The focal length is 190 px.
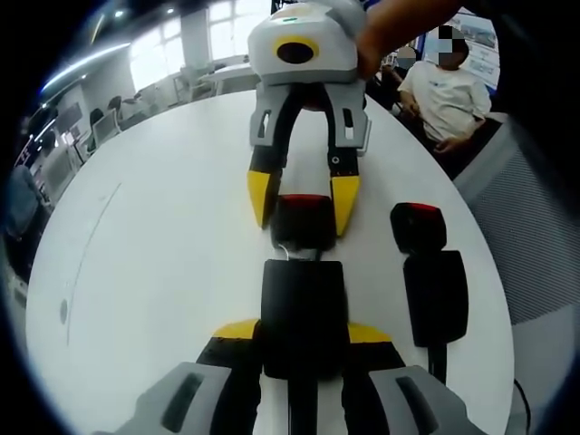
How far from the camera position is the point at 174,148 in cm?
27.8

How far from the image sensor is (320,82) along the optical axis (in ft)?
0.413

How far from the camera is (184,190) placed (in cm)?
20.6

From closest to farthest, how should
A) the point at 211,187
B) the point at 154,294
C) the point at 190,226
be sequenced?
the point at 154,294 → the point at 190,226 → the point at 211,187

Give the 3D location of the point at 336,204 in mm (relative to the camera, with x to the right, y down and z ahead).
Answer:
(30, -21, 147)

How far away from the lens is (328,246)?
0.153 m

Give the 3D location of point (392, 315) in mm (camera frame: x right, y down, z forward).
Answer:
(73, 66, 126)

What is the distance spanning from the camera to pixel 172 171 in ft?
0.762

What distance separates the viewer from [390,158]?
24.8cm

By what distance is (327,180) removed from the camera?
21.2 cm

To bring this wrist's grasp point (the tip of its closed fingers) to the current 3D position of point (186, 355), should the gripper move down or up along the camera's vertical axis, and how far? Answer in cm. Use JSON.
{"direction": "down", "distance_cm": 3.7}

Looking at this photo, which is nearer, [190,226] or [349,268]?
[349,268]

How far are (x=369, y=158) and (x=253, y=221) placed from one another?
0.184m

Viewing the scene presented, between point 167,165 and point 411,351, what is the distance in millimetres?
387

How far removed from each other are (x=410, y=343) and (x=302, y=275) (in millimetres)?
104

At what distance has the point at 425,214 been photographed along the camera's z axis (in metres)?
0.143

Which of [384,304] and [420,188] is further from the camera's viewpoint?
[420,188]

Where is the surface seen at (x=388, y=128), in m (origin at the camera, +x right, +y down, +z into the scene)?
(0.182, -0.210, 0.318)

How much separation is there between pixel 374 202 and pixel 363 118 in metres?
0.093

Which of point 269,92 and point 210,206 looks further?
point 210,206

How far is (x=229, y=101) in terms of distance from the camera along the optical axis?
422mm

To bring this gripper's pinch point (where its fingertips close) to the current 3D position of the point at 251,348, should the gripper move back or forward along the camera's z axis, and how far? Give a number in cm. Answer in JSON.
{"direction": "back", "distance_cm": 3.9}

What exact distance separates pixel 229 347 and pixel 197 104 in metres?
0.670

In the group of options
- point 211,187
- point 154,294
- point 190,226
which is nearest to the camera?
point 154,294

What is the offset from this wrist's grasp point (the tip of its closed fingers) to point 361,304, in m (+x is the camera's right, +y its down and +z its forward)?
(0.044, -0.003, 0.018)

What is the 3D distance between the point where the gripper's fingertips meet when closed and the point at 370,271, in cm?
7.0

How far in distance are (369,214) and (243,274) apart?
0.433 feet
